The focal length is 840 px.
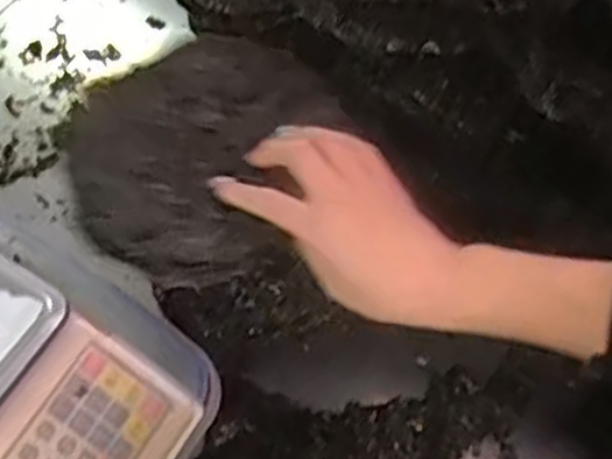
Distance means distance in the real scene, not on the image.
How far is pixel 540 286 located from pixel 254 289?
26.2 cm

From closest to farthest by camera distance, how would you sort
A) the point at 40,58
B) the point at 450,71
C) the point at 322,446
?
the point at 450,71
the point at 322,446
the point at 40,58

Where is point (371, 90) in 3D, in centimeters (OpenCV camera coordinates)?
(5.2, -11.1, 67.0)

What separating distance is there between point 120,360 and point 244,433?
22.1 cm

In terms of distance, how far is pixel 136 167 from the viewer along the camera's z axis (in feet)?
1.932

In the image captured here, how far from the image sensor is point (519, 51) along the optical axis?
546mm

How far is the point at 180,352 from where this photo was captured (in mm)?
660

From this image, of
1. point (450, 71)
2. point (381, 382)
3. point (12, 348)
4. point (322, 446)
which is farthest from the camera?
point (381, 382)

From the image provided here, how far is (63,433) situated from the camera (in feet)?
1.747

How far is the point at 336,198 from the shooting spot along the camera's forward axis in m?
0.533

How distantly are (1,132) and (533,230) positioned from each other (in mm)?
610

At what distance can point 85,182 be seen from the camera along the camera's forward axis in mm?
578

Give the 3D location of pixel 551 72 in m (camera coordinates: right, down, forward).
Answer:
(0.156, -0.100, 0.535)

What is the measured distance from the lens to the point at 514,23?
0.545 meters

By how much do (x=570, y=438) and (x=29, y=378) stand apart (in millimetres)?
505

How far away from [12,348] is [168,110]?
0.206m

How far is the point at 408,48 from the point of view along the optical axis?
1.873ft

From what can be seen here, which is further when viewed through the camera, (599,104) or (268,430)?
(268,430)

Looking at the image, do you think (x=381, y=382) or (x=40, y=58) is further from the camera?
(x=40, y=58)

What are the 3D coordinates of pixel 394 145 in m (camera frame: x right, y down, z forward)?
(0.073, -0.070, 0.691)

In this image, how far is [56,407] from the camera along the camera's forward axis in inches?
20.95

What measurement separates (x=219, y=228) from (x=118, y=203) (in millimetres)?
74

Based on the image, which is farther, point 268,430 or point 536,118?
point 268,430
